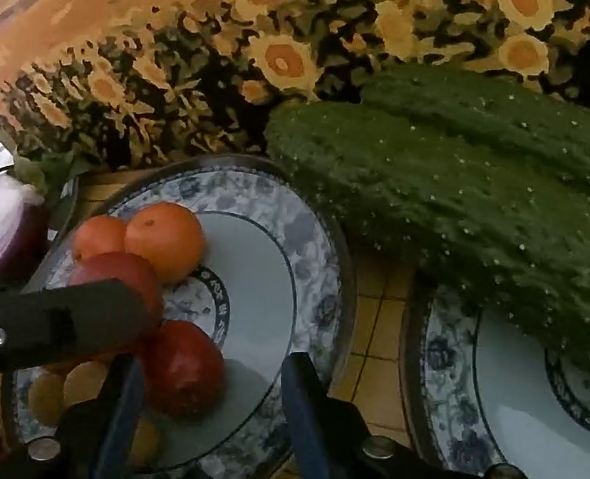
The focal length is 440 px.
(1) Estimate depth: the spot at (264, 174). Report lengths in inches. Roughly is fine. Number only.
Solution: 8
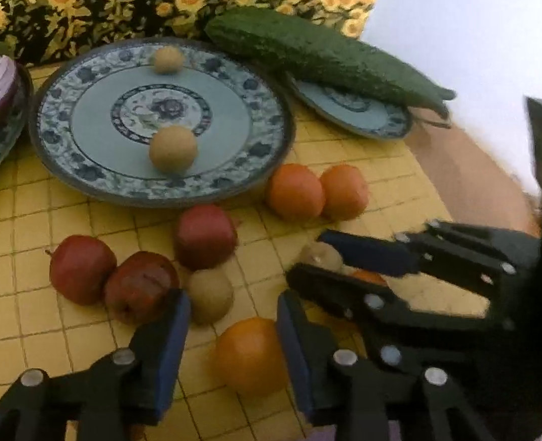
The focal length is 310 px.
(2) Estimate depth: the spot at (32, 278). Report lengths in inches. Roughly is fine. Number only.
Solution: 5
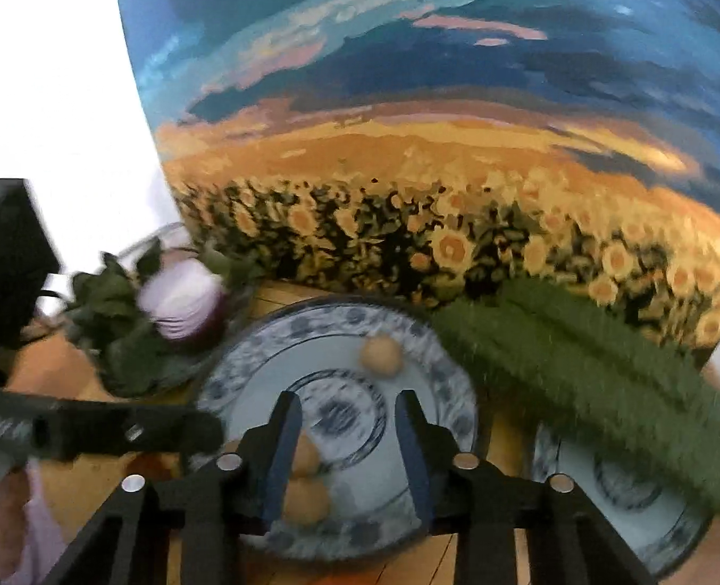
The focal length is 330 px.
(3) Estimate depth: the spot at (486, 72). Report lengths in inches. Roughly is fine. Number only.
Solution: 5
